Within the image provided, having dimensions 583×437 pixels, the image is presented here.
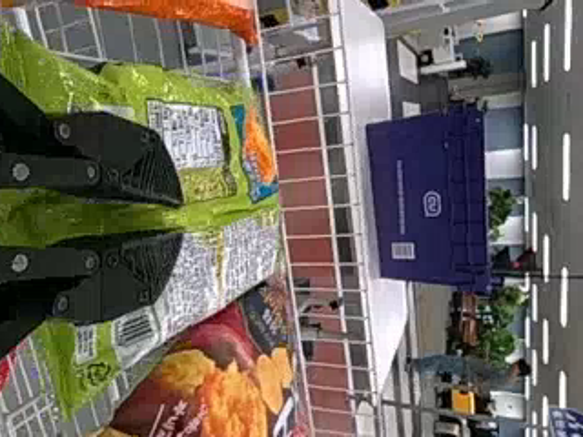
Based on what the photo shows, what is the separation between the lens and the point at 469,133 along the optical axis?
40.19 inches

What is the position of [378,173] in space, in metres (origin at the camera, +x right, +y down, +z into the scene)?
(0.264, -0.136, 1.186)

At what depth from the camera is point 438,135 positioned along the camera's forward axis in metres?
1.063

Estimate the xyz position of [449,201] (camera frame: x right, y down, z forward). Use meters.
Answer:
(0.448, -0.049, 1.095)

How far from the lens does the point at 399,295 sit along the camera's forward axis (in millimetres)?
1499

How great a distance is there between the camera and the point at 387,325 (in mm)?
1334

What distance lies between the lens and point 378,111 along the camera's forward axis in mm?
1282

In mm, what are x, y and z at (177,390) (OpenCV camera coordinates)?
(-63, 96, 222)

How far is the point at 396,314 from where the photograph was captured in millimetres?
1454

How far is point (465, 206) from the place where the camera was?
1.074m

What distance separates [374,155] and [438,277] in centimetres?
41.4

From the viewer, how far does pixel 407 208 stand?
1.166 metres

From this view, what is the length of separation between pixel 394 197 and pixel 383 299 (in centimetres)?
35.0

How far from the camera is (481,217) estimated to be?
106.0 cm

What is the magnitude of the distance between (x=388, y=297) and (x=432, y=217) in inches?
14.27
